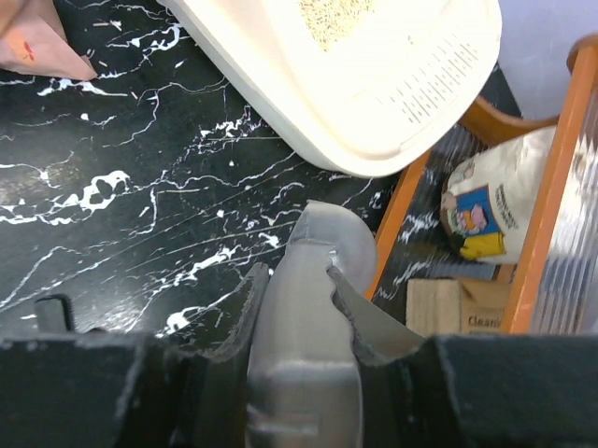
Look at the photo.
> Between the spot at (92, 110) and the spot at (306, 41), which is at greater depth?
spot at (92, 110)
> Of the spot at (233, 125) and the rack at pixel (551, 187), which one is farther from the camera?
spot at (233, 125)
> what is distance between the spot at (383, 94) and the rack at pixel (551, 187)
Answer in mm. No need to be exact. Number only.
152
> I want to know how far the spot at (306, 41) is from the spot at (233, 125). Answer in mm. No need to be exact. Number only.
125
> How much distance separates the camera from the spot at (303, 401)? Answer in mm. No need to be exact. Number only.
78
> What's the spatial distance between the spot at (92, 110) and the spot at (303, 401)? Answer in mm. No need to be exact. Number only.
318
> From where this photo was taken, how far away is the spot at (505, 227)? Answer in mm. No need to be exact. Number only.
336
> Along the viewing direction, how far away is the spot at (383, 94)? Answer in mm. No need to be exact. Number only.
313
